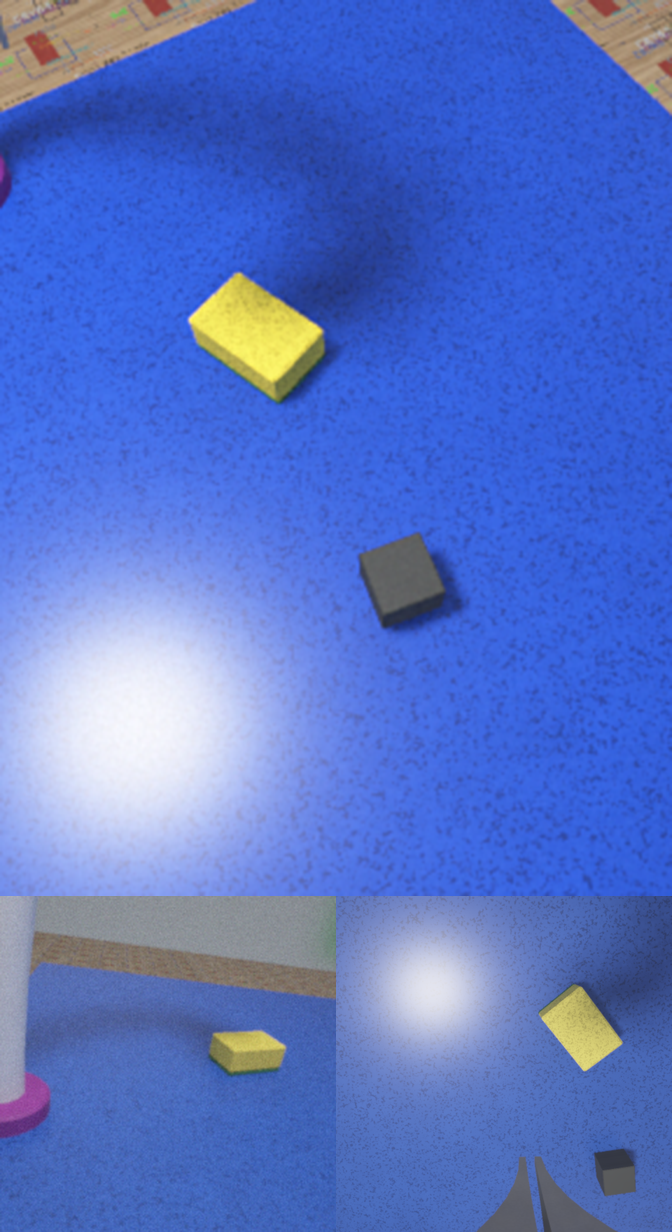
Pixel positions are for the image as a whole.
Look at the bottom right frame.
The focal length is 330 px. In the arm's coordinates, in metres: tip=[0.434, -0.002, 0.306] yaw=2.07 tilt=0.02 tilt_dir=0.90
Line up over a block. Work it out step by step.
Block: at (614, 1172)
Going straight down, the gripper lands at: (508, 1022)
Error right in the picture: about 0.135 m
Error up in the picture: about -0.195 m
Picture right, in the arm's axes = (cos(yaw), sin(yaw)) = (cos(2.07), sin(2.07)) = (-0.479, 0.878)
Picture up, in the arm's axes = (-sin(yaw), cos(yaw)) = (-0.878, -0.479)
Move = error right * picture right + error up * picture up = 0.135 * (-0.479, 0.878) + (-0.195) * (-0.878, -0.479) = (0.107, 0.212) m
New position = tip + move = (0.434, -0.002) + (0.107, 0.212) = (0.541, 0.210) m
Length of the move = sqrt(0.107^2 + 0.212^2) = 0.237 m
Lined up before moving (within 0.02 m)? 0.237 >= 0.02, so no
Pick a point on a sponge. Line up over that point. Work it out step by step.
Sponge: at (580, 1027)
Going straight down, the gripper lands at: (508, 1022)
Error right in the picture: about 0.081 m
Error up in the picture: about -0.001 m
Picture right, in the arm's axes = (cos(yaw), sin(yaw)) = (cos(2.07), sin(2.07)) = (-0.479, 0.878)
Picture up, in the arm's axes = (-sin(yaw), cos(yaw)) = (-0.878, -0.479)
Move = error right * picture right + error up * picture up = 0.081 * (-0.479, 0.878) + (-0.001) * (-0.878, -0.479) = (-0.038, 0.072) m
New position = tip + move = (0.434, -0.002) + (-0.038, 0.072) = (0.396, 0.070) m
Length of the move = sqrt((-0.038)^2 + 0.072^2) = 0.081 m
Lined up before moving (within 0.02 m)? 0.081 >= 0.02, so no
